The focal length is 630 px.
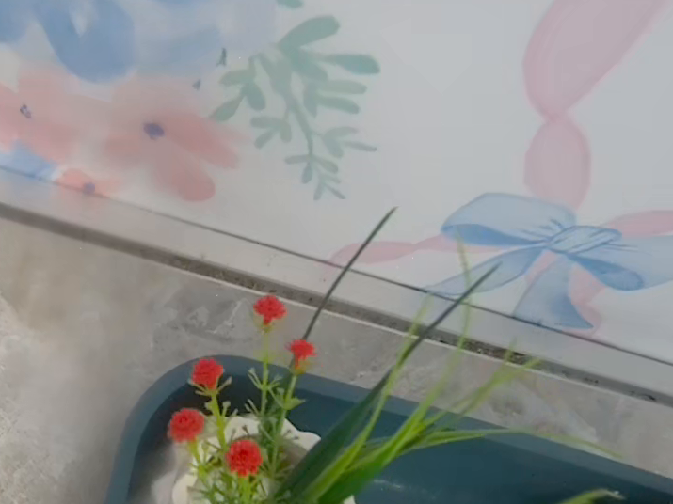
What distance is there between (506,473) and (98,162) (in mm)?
265

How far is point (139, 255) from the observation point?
35.4 cm

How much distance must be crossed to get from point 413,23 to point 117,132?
0.148m

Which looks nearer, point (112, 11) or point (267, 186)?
point (112, 11)

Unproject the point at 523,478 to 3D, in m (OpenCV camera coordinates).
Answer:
(0.089, 0.110, 0.370)

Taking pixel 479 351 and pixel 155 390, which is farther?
pixel 479 351

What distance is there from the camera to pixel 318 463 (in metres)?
0.213

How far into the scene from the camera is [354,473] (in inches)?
8.25

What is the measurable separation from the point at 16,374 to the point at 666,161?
317mm

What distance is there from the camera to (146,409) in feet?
0.829

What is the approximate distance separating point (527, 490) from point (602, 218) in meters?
0.138

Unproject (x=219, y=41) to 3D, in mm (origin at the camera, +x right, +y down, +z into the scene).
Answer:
(-50, -84, 271)

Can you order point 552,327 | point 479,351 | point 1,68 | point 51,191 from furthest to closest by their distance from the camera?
point 552,327
point 479,351
point 51,191
point 1,68

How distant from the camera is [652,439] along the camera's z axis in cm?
49.2

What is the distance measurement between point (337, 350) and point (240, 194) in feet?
0.340

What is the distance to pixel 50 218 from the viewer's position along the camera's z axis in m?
0.337

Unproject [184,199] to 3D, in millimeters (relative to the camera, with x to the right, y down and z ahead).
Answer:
(-91, -29, 372)

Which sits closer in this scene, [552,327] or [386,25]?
[386,25]

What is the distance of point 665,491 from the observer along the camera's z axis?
14.70 inches

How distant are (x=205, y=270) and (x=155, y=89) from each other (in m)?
0.116

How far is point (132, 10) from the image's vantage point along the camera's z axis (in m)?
0.253

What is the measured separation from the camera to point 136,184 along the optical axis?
357 millimetres

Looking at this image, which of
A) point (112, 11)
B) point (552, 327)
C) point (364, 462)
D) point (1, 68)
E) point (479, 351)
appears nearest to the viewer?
point (364, 462)
